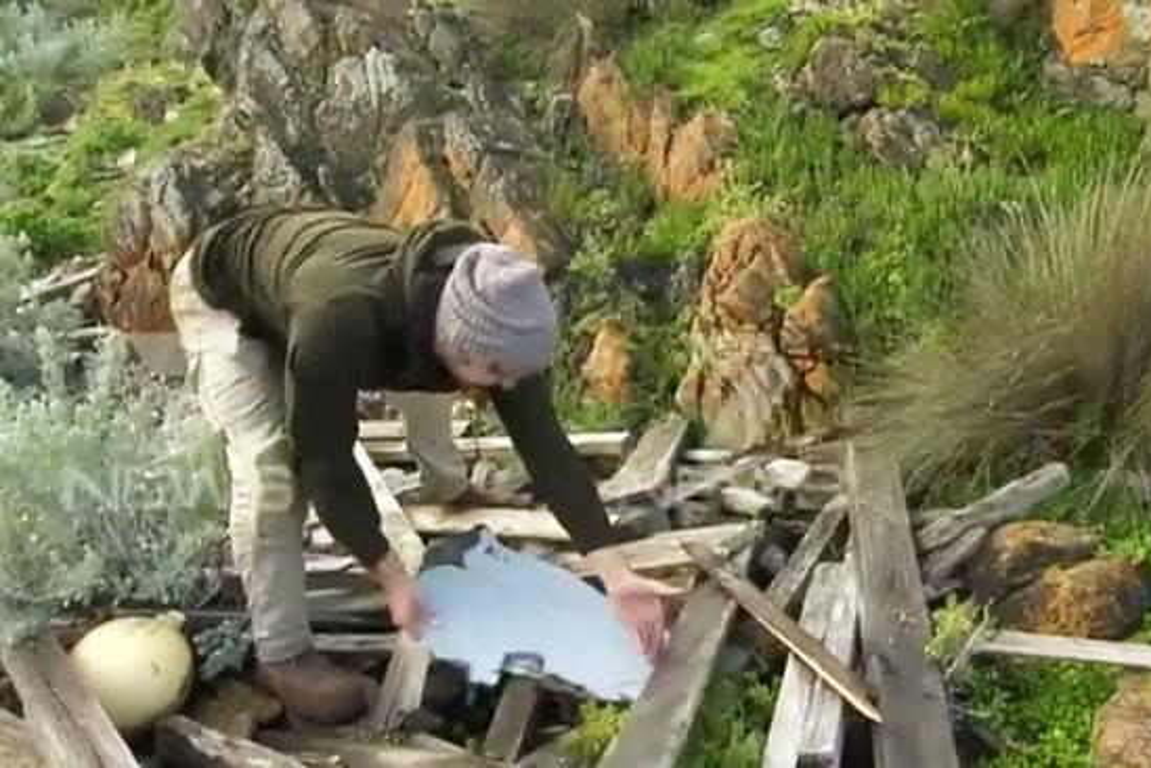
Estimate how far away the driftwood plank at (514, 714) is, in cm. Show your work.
Opposite edges: (527, 676), (497, 761)
True span ≈ 21.0 cm
Apparent span = √((527 − 497)² + (761 − 676)²) = 90 px
Focal length ≈ 1810 px
Distance = focal length × true span / apparent span = 1810 × 21.0 / 90 = 422.3 cm
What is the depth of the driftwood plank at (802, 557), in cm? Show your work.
Opposite edges: (846, 495), (775, 601)
True span ≈ 33.8 cm
Apparent span = √((846 − 775)² + (601 − 495)²) = 128 px
Distance = focal length × true span / apparent span = 1810 × 33.8 / 128 = 478.0 cm
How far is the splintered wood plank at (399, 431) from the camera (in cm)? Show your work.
Opposite edges: (359, 430), (468, 429)
True span ≈ 34.8 cm
Apparent span = √((468 − 359)² + (430 − 429)²) = 109 px
Distance = focal length × true span / apparent span = 1810 × 34.8 / 109 = 577.9 cm
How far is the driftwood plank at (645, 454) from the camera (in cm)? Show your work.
Opposite edges: (681, 416), (606, 503)
True span ≈ 34.3 cm
Apparent span = √((681 − 606)² + (503 − 416)²) = 115 px
Distance = focal length × true span / apparent span = 1810 × 34.3 / 115 = 539.9 cm
